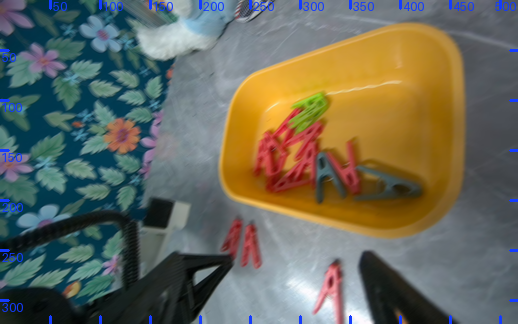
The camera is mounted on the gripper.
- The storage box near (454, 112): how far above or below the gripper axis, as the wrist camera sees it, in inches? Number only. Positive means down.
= -2.3
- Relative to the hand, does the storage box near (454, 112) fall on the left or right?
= right
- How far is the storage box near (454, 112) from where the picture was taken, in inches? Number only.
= 4.8
